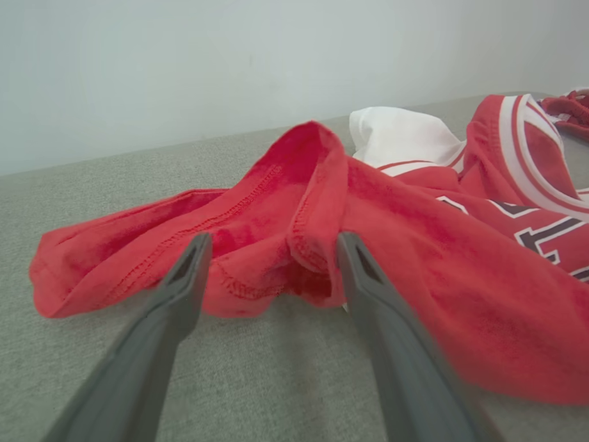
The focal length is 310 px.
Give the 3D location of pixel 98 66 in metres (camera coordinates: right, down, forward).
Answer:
(-0.244, -0.194, 0.371)

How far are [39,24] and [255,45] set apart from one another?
0.262 metres

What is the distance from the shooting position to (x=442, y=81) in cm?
63.8

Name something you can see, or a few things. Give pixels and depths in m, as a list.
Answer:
- hem [271, 259]: 0.131 m

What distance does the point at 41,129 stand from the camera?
37.6cm

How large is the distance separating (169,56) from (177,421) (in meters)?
0.427

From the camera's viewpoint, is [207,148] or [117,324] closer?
[117,324]

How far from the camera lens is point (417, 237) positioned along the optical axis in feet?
0.490

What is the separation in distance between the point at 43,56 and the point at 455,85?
2.304ft

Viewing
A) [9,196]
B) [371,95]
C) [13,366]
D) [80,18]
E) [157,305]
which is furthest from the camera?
[371,95]

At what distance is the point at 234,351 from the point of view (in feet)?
0.488

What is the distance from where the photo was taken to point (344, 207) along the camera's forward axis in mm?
145

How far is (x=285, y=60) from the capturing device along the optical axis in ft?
1.561

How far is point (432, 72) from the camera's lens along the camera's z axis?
61.1 centimetres

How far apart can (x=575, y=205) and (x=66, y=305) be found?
325mm

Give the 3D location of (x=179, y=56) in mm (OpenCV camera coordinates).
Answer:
(-153, -219, 408)

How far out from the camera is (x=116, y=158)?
0.296 m

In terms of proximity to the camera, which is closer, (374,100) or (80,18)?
(80,18)
